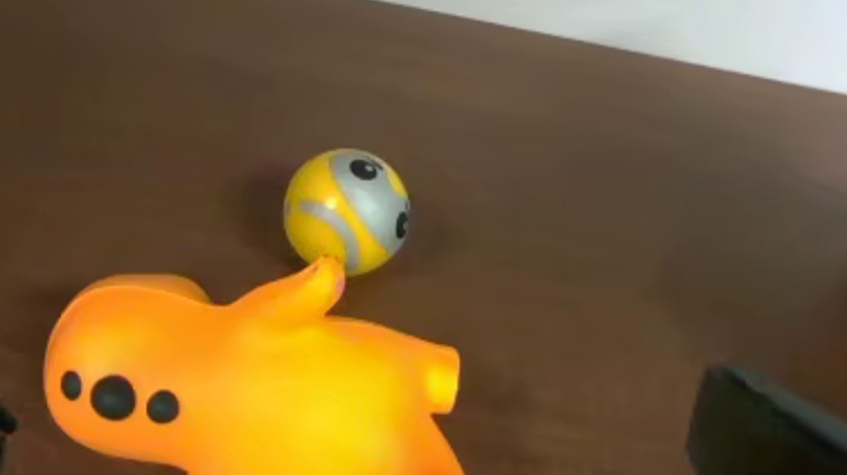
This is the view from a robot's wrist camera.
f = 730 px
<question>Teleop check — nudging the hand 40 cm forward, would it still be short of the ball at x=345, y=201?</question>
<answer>nope</answer>
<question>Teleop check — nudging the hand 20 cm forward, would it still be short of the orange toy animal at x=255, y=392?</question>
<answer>nope</answer>
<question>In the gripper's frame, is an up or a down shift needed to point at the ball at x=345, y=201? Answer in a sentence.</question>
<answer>In the gripper frame, the vertical direction toward the ball at x=345, y=201 is down.</answer>
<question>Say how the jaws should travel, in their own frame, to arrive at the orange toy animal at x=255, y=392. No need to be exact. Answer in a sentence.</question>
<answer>The fingertips will meet the orange toy animal at x=255, y=392 after a gripper-frame move of 0.03 m left, 0.09 m down and 0.09 m forward.</answer>
